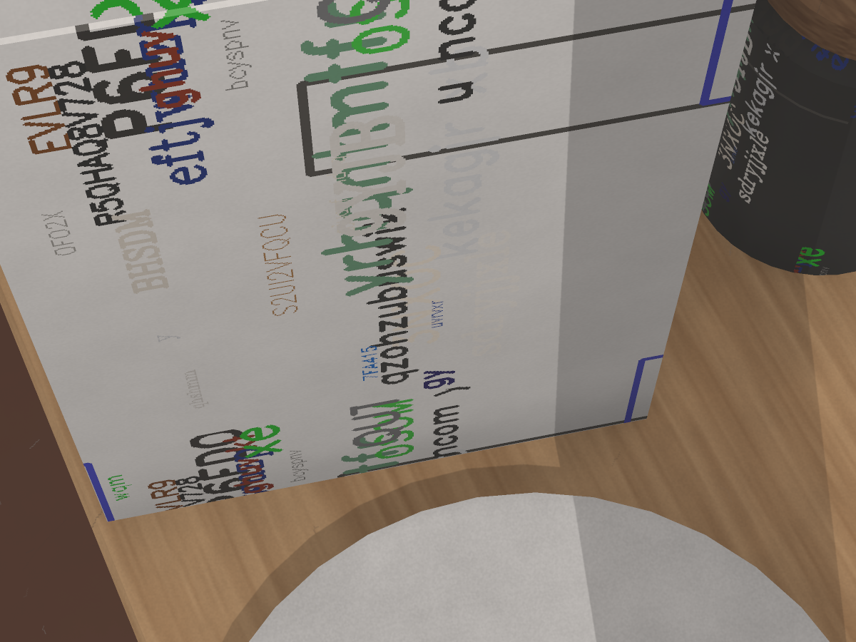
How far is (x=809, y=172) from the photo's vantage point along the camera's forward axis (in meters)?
0.510

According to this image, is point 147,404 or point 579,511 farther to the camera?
point 579,511

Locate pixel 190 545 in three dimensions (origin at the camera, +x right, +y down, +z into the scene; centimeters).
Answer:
(-6.4, 6.1, 52.7)

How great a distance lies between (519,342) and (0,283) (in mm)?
168

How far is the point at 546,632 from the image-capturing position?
0.511 m

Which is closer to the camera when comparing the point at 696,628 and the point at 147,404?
the point at 147,404

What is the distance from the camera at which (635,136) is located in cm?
40.2

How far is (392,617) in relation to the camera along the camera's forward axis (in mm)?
506

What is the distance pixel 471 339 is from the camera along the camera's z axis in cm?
47.3

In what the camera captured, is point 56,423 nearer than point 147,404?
No

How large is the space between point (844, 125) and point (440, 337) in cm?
11.5

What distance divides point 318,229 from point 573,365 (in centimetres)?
11.3

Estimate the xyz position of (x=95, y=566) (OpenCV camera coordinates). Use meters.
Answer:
(-0.201, 0.148, 1.183)

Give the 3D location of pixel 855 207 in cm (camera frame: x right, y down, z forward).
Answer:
(11.4, -3.0, 52.2)

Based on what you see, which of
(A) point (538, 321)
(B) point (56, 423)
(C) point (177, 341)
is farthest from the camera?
(B) point (56, 423)

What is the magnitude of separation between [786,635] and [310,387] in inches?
5.41

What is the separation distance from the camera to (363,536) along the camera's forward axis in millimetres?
529

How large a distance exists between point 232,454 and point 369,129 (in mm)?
152

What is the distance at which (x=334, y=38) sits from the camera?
13.71 inches

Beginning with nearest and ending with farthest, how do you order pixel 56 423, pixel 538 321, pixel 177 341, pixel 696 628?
pixel 177 341, pixel 538 321, pixel 696 628, pixel 56 423

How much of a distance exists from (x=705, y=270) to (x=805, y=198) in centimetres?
5.1

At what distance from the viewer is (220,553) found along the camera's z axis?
20.73 inches

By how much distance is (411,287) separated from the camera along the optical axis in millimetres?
442
